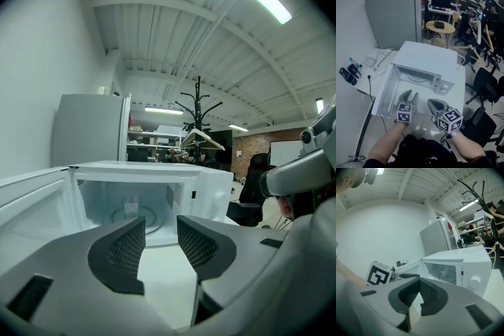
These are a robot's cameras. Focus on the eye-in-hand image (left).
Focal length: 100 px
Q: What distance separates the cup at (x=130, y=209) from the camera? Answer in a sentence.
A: In this image, the depth of the cup at (x=130, y=209) is roughly 30.8cm.
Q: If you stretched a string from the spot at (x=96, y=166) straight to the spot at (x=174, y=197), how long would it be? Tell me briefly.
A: Straight-line distance, the spot at (x=96, y=166) to the spot at (x=174, y=197): 24.8cm.
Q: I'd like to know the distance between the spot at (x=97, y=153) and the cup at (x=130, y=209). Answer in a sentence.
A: The distance from the spot at (x=97, y=153) to the cup at (x=130, y=209) is 49.5cm.
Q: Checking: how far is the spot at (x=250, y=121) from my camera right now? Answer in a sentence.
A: In this image, the depth of the spot at (x=250, y=121) is roughly 328.0cm.
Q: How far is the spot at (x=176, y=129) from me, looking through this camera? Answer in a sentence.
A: The spot at (x=176, y=129) appears at a camera distance of 379.4cm.
